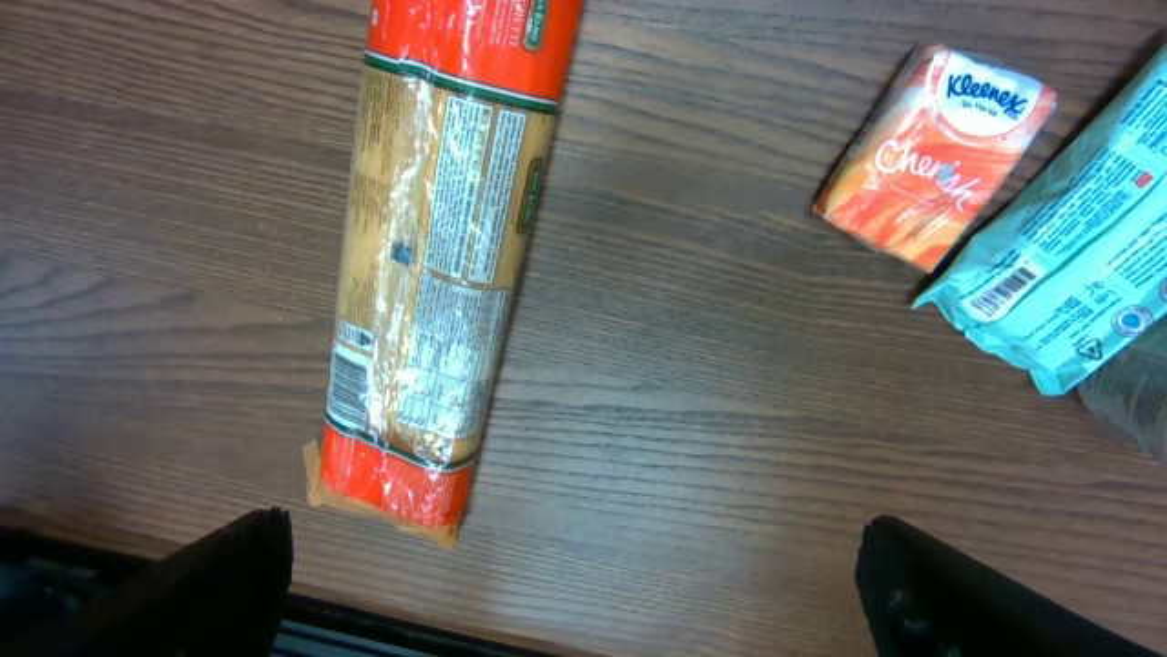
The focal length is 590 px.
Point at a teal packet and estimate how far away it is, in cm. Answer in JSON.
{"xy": [1051, 289], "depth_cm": 23.8}
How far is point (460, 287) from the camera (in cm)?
26.1
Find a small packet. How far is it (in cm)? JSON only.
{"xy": [941, 143], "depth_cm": 22.0}
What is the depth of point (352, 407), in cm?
29.7
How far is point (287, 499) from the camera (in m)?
0.364
